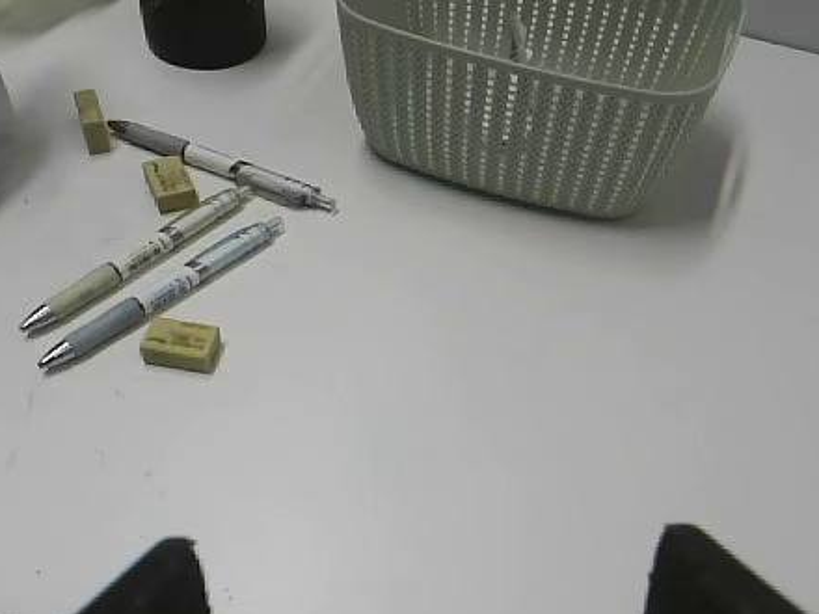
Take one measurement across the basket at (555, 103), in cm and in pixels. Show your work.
Physical size ≈ 18.6 cm
Opposite edges: (356, 108), (704, 108)
Apparent size = 704 - 356 = 348 px
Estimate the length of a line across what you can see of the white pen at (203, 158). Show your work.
Physical size ≈ 14.5 cm
Opposite edges: (108, 123), (336, 208)
Apparent size = √((336 - 108)² + (208 - 123)²) = 243 px
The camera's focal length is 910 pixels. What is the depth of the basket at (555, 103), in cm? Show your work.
Distance = focal length · physical size / apparent size = 910 · 18.6 / 348 = 48.6 cm
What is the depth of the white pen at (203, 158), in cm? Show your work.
Distance = focal length · physical size / apparent size = 910 · 14.5 / 243 = 54.3 cm
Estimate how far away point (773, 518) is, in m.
0.398
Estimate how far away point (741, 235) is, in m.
0.515
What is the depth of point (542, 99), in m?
0.454
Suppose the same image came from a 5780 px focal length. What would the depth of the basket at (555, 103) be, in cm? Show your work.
Distance = focal length · physical size / apparent size = 5780 · 18.6 / 348 = 308.9 cm
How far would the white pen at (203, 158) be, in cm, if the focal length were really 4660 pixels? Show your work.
Distance = focal length · physical size / apparent size = 4660 · 14.5 / 243 = 278.1 cm
